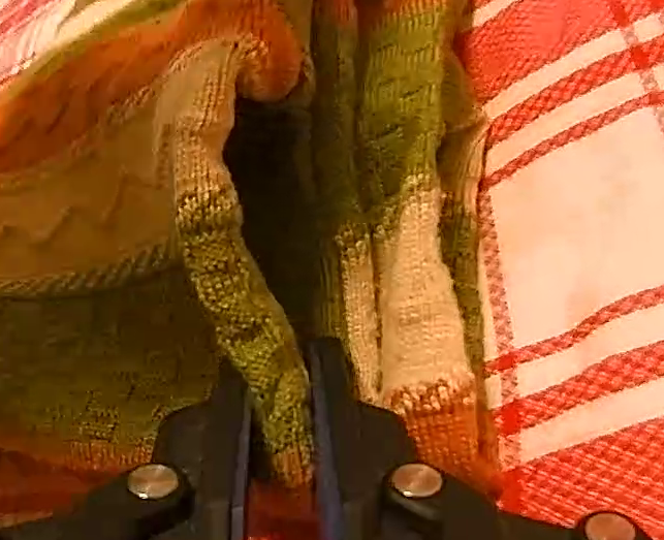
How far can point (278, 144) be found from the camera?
0.141m

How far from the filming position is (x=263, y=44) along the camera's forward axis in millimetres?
121

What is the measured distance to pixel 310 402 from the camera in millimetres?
108

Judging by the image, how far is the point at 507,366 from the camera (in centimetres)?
12.2

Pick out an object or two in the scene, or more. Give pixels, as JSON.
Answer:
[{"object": "folded knit sweater", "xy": [165, 141]}]

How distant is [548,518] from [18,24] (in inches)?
21.62

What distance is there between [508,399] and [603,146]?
5.9 centimetres

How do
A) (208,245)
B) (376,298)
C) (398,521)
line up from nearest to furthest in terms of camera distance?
(398,521) < (208,245) < (376,298)

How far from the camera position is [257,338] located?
10.9 centimetres

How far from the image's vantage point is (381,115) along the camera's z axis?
0.143 metres

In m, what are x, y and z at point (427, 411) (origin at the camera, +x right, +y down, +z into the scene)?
(0.018, 0.027, 0.116)

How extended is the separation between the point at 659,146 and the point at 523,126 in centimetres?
3.5

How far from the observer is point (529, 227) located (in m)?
0.132

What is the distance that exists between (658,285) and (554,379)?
0.088ft

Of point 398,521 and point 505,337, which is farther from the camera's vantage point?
point 505,337

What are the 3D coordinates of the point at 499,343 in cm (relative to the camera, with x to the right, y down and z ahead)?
(3.4, 1.5, 12.5)

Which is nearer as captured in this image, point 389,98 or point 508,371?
point 508,371

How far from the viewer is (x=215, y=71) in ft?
0.384
